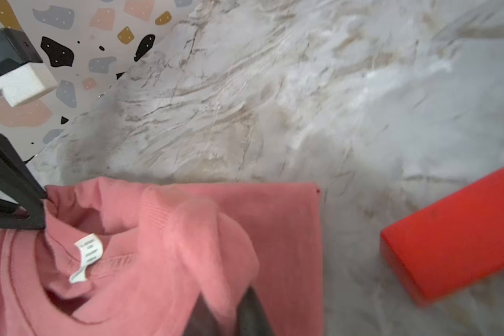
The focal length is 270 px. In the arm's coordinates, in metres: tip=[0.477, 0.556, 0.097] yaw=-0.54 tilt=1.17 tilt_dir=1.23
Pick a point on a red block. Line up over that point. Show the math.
Red block: at (493, 223)
Going straight down, the gripper lands at: (279, 323)
Error right in the image ≈ 0.096 m
Error up in the image ≈ 0.025 m
Image right, in the arm's axes = (cos(yaw), sin(yaw)) = (cos(-0.54), sin(-0.54)) = (0.858, -0.514)
Image up, in the arm's axes = (-sin(yaw), cos(yaw)) = (0.514, 0.858)
Move = error right × image right + error up × image up = 0.096 × (0.858, -0.514) + 0.025 × (0.514, 0.858) = (0.095, -0.028) m
Target = tip + move = (0.477, 0.556) + (0.095, -0.028) = (0.572, 0.528) m
Length of the move = √(0.095² + (-0.028)²) = 0.099 m
Already lined up (within 0.02 m)? 0.099 ≥ 0.02, so no
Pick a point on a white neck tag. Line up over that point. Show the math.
White neck tag: at (91, 246)
Going straight down, the gripper lands at: (279, 323)
Error right in the image ≈ -0.136 m
Error up in the image ≈ 0.050 m
Image right, in the arm's axes = (cos(yaw), sin(yaw)) = (cos(-0.54), sin(-0.54)) = (0.858, -0.514)
Image up, in the arm's axes = (-sin(yaw), cos(yaw)) = (0.514, 0.858)
Move = error right × image right + error up × image up = -0.136 × (0.858, -0.514) + 0.050 × (0.514, 0.858) = (-0.091, 0.113) m
Target = tip + move = (0.477, 0.556) + (-0.091, 0.113) = (0.386, 0.669) m
Length of the move = √((-0.091)² + 0.113²) = 0.145 m
Already lined up (within 0.02 m)? 0.145 ≥ 0.02, so no
